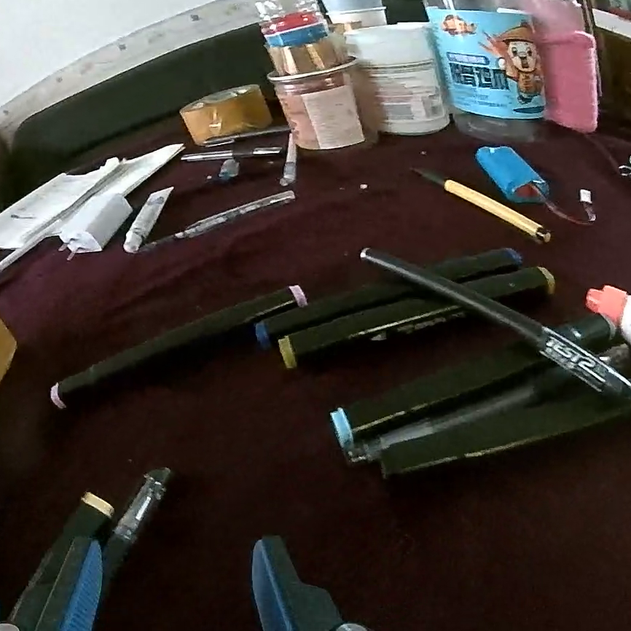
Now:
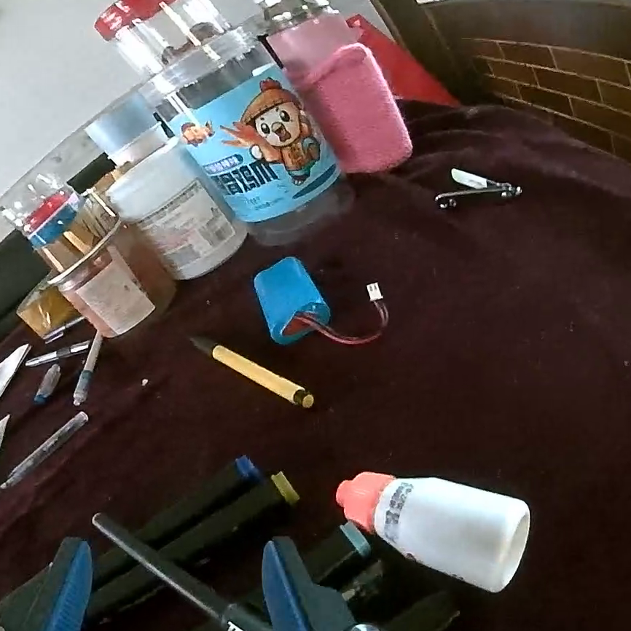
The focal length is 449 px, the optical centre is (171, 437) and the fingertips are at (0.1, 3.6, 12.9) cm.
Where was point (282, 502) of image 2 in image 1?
[544, 287]
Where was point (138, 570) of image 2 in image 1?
[413, 303]
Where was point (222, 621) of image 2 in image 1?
[541, 338]
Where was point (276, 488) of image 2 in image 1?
[543, 275]
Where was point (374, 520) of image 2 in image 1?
[623, 315]
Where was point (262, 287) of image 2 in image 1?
[486, 157]
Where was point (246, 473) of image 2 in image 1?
[515, 259]
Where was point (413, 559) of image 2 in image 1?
out of view
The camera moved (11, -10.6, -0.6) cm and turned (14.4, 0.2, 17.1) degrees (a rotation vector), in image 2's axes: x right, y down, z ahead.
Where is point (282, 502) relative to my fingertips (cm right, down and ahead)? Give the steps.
Match in image 1: (544, 287)
Lens distortion: too large to triangulate
Depth: about 17.3 cm
Right of the camera: about 4.4 cm
Down from the camera: about 2.6 cm
From the fingertips = (right, down, depth) - fingertips = (4.4, 2.6, 17.3) - (0.1, 3.6, 12.9) = (4.3, -1.0, 4.4) cm
If I closed now, would that point be between the fingertips? no
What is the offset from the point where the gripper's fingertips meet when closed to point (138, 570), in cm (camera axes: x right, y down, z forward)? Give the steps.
Match in image 1: (413, 303)
Lens distortion: too large to triangulate
Depth: about 19.2 cm
Right of the camera: about -1.4 cm
Down from the camera: about 5.9 cm
From the fingertips = (right, down, depth) - fingertips = (-1.4, 5.9, 19.2) - (0.1, 3.6, 12.9) = (-1.5, 2.3, 6.3) cm
If I closed now, would that point be between the fingertips? no
